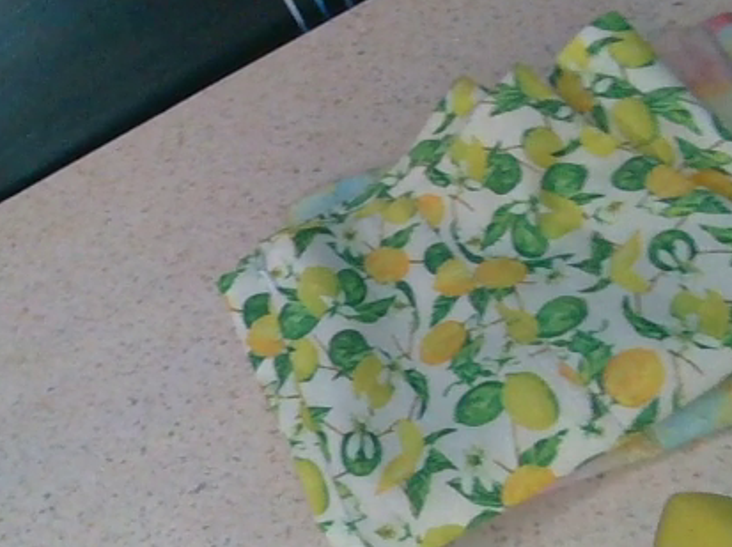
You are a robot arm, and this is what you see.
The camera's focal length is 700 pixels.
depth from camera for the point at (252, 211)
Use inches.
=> ~17.4 inches.
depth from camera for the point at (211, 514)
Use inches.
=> ~14.3 inches.
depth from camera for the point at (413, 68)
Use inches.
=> ~17.5 inches.
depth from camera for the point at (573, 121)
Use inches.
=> ~13.3 inches.
